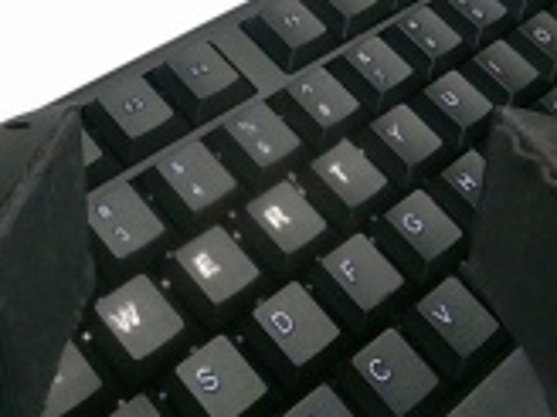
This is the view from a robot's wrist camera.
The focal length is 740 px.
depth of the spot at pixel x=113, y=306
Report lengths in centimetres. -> 13.8 cm
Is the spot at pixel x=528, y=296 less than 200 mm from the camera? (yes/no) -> yes
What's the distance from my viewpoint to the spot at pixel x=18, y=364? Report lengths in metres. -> 0.080 m
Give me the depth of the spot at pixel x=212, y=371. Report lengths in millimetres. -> 136 mm
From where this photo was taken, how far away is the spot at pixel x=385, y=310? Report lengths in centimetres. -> 15.2 cm
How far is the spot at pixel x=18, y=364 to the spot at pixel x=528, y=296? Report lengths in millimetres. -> 63 mm
